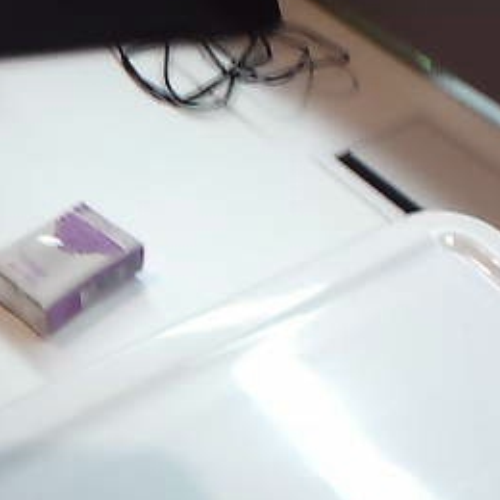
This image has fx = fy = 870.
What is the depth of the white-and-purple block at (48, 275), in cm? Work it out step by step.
Actual span: about 7.8 cm
Edge pixels: (5, 306), (118, 227)
Span in pixels = sqrt((118 - 5)^2 + (306 - 227)^2) = 138 px
Depth = focal length * actual span / span in pixels = 870 * 7.8 / 138 = 49.2 cm
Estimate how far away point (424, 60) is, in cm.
73.5
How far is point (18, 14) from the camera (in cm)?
70.4
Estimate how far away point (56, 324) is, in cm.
49.4
